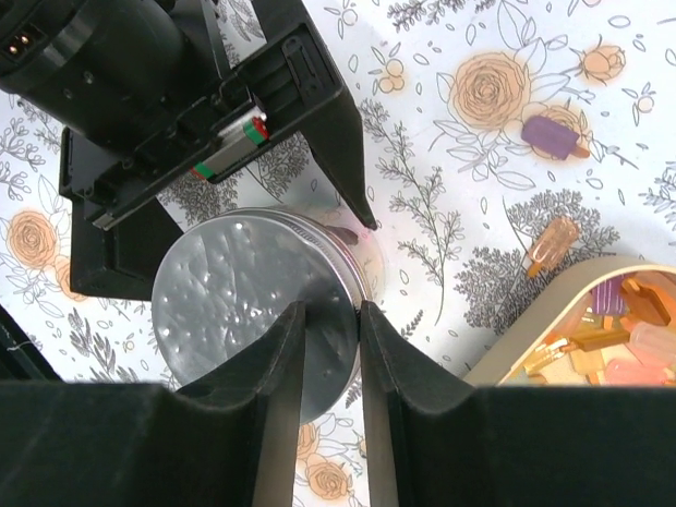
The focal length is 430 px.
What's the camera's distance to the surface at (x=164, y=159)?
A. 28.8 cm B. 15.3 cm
B
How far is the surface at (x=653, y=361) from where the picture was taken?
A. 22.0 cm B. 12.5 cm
A
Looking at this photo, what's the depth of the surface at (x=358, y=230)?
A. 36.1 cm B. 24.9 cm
B
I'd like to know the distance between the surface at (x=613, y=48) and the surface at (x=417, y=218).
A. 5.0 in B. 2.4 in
A
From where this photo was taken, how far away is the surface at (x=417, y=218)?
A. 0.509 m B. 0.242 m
B
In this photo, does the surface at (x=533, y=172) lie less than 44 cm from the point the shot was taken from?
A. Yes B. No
A
